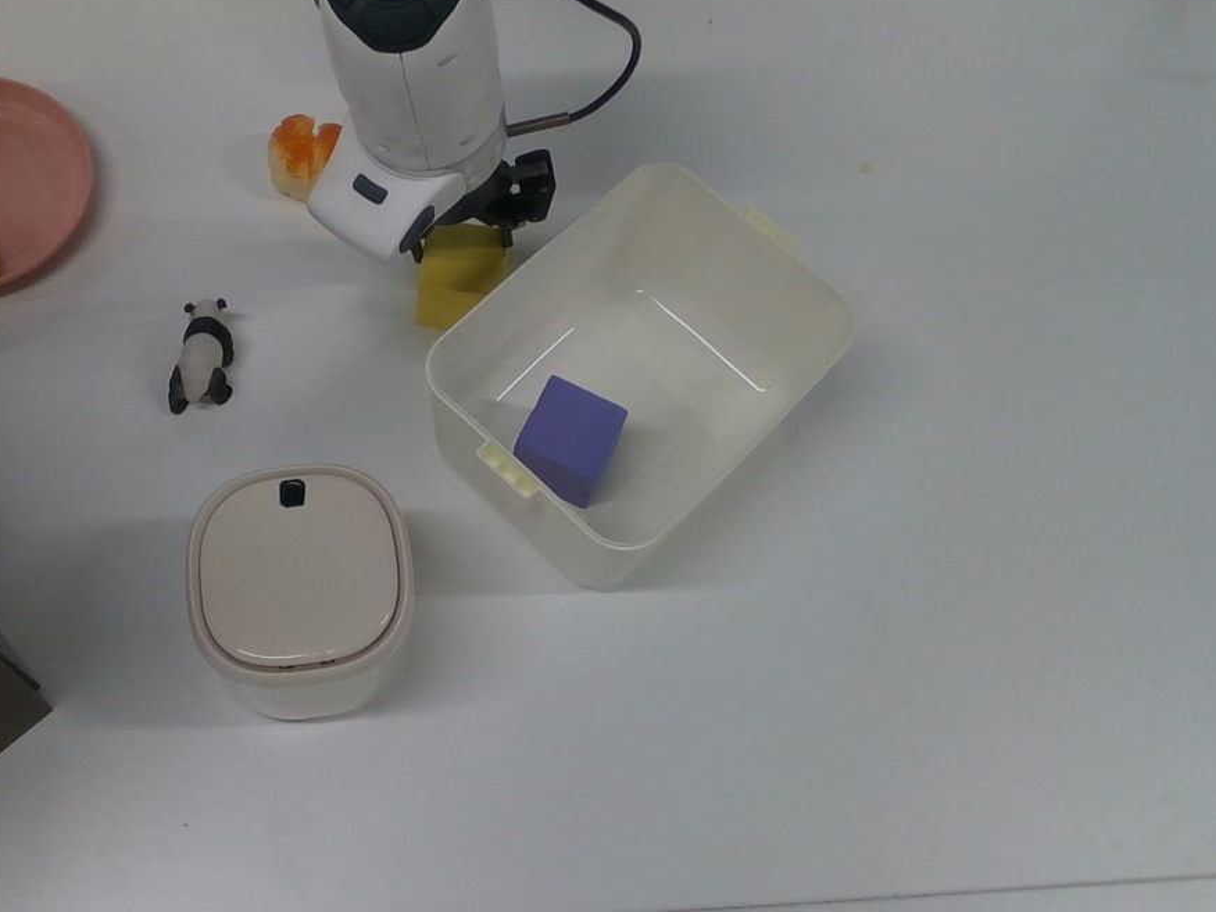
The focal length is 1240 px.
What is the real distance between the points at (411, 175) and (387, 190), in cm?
1.7
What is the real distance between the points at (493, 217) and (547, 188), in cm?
4.4
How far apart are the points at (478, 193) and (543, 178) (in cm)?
7.0
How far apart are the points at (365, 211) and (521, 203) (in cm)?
18.7
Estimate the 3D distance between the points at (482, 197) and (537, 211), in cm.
9.0
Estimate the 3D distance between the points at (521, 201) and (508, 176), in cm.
5.3
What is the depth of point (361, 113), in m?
0.648
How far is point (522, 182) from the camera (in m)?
0.826
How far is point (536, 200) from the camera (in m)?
0.840
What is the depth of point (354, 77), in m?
0.613
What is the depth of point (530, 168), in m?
0.820
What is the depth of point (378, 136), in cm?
67.9
